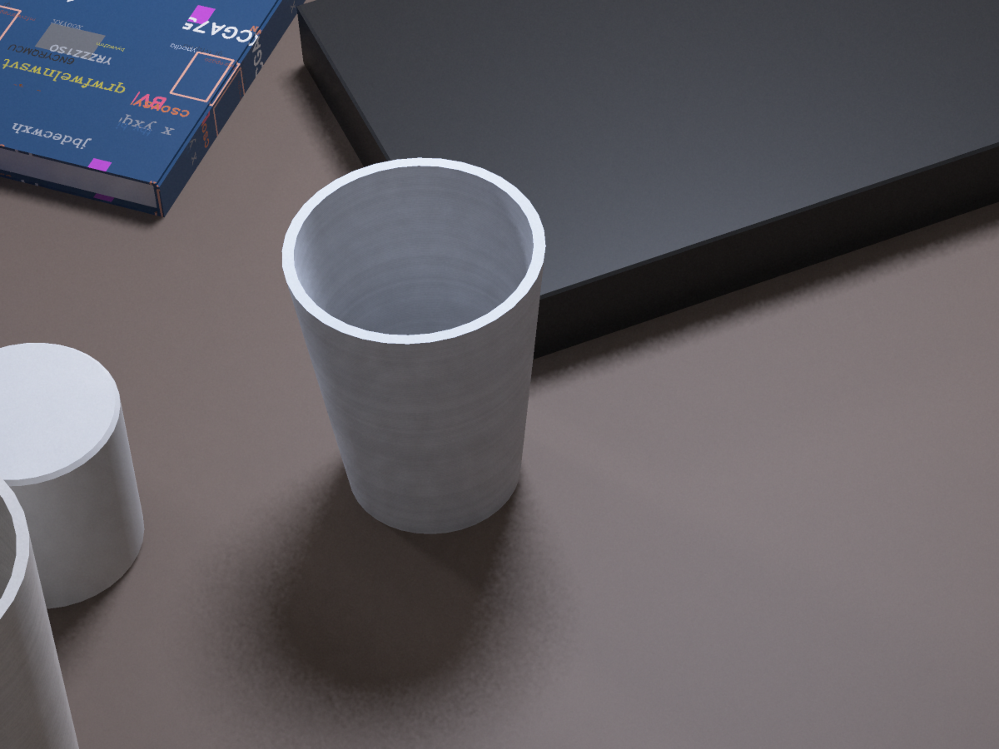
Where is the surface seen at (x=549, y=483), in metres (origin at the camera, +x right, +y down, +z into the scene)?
(0.013, 0.029, 0.913)

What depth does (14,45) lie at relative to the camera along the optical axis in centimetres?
102.7

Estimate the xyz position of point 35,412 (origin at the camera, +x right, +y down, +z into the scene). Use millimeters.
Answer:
(-119, 10, 870)

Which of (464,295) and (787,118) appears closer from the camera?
(464,295)

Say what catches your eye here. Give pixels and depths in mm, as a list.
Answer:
- cup (419, 275): 901 mm

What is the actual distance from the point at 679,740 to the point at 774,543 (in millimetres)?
69

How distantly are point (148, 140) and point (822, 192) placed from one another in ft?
0.654

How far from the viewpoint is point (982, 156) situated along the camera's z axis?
0.960m

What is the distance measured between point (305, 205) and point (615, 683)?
14.6 cm

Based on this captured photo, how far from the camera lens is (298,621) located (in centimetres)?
88.4

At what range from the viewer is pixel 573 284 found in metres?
0.930

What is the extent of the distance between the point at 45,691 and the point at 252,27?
0.288 meters

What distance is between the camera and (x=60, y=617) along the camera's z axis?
2.918 feet

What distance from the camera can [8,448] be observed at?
862 millimetres

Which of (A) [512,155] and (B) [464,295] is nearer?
(B) [464,295]

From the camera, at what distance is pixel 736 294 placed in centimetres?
95.8

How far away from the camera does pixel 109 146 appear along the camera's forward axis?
0.994 m

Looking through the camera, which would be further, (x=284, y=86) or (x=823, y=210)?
(x=284, y=86)
